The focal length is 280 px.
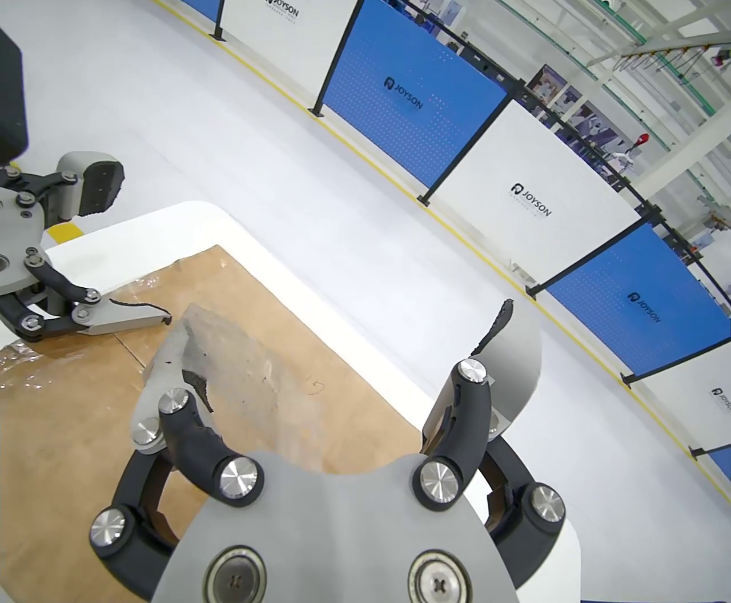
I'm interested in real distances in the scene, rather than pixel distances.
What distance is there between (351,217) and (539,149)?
1.678 meters

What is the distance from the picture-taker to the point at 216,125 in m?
1.758

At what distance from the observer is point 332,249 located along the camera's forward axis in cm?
160.1

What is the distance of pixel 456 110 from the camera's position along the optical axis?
220.5cm

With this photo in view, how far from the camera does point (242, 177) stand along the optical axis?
158.8cm

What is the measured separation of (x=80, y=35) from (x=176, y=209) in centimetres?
249.5

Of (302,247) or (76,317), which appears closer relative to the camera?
(76,317)

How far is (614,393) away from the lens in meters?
2.392

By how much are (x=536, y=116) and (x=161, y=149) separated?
2.657 metres

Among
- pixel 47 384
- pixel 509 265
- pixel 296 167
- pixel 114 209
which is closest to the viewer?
pixel 47 384

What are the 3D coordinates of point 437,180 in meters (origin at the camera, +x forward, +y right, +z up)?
(2.573, 0.857, 1.091)

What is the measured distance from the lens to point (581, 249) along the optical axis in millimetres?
2296

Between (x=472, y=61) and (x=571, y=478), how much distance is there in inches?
118.88

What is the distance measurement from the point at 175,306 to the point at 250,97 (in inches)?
99.10

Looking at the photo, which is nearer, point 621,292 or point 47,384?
point 47,384

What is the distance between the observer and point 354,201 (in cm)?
203.9

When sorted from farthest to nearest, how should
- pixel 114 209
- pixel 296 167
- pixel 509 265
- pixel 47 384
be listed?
pixel 509 265 > pixel 296 167 > pixel 114 209 > pixel 47 384

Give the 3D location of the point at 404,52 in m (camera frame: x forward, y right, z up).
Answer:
(2.136, 0.483, 1.992)

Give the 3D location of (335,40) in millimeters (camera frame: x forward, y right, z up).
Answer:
(2289, -89, 2231)

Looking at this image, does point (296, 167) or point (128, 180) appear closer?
point (128, 180)

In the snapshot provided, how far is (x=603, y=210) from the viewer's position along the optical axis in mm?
2076

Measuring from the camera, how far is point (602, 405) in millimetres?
2154

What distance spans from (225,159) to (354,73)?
1.624 m
